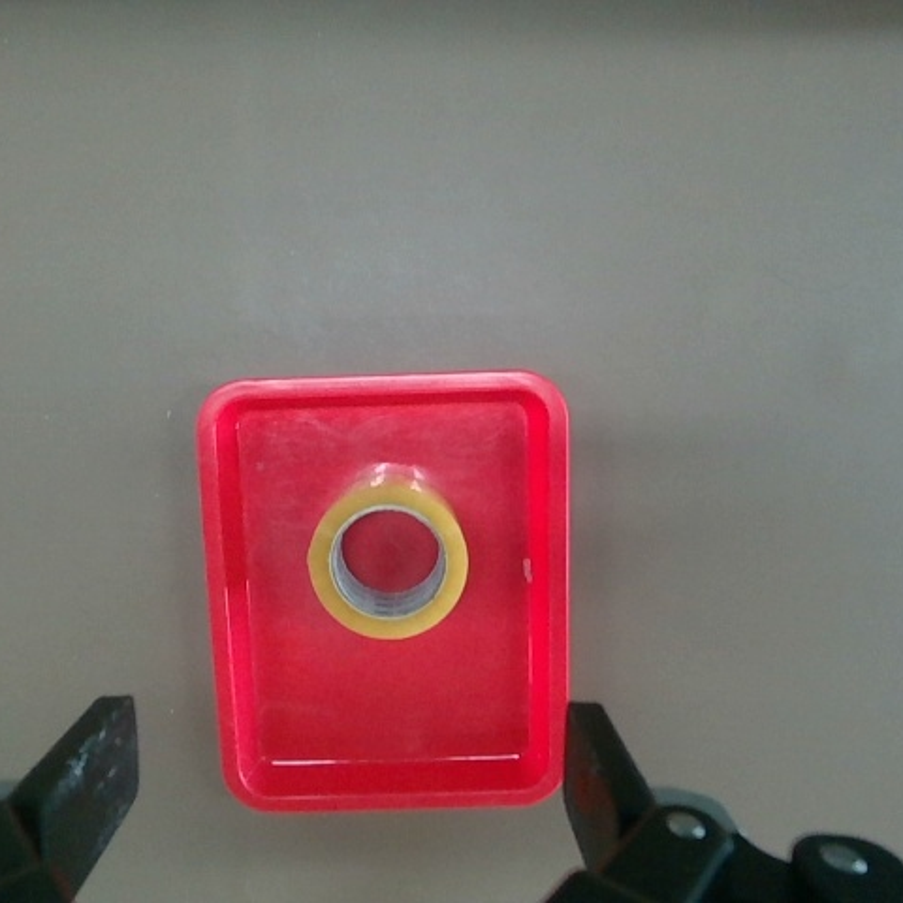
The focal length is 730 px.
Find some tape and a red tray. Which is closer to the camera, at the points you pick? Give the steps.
Tape: pixel (373, 612), depth ≈ 52.6 cm
Red tray: pixel (441, 715), depth ≈ 58.3 cm
Depths: 52.6 < 58.3
Answer: tape
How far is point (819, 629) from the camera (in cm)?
57.2
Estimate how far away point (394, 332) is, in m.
0.54
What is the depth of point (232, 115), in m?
0.52
